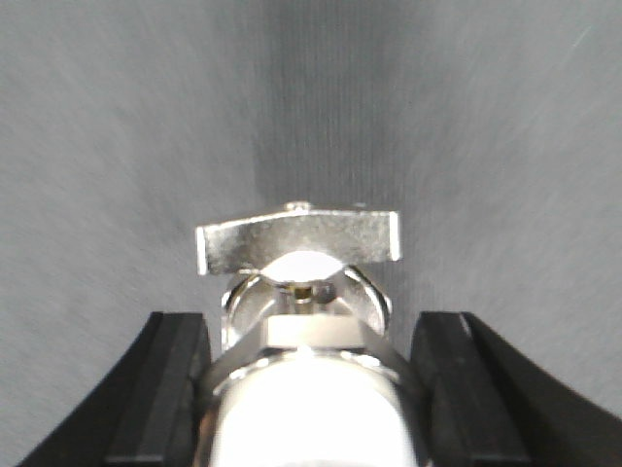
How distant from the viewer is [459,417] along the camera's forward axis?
80mm

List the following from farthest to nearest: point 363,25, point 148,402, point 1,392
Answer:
point 1,392 > point 363,25 > point 148,402

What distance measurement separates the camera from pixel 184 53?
211 millimetres

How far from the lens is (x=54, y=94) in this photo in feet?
0.70

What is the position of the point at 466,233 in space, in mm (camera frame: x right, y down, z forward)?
(72, 7, 224)

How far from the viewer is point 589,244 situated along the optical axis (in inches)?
8.91

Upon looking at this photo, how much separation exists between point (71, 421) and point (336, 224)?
66 millimetres

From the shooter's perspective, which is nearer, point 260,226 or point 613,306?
point 260,226

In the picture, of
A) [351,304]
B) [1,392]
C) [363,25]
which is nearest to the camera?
[351,304]

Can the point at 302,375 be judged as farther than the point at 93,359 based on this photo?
No

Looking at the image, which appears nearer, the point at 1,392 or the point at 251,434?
the point at 251,434

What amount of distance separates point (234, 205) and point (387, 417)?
14.8cm

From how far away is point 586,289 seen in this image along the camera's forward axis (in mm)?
229

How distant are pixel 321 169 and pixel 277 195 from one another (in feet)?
0.08

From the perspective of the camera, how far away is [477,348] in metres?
0.10

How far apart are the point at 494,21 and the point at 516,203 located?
81 mm

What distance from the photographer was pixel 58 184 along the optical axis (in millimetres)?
218

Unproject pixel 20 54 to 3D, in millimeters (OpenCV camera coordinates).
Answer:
(-127, -72, 212)

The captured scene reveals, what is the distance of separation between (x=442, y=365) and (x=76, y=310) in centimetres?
18.9

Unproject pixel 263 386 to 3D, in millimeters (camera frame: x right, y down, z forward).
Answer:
(-9, 31, 89)

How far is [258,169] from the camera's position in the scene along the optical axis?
21.8 cm

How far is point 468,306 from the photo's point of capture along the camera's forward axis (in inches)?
8.98
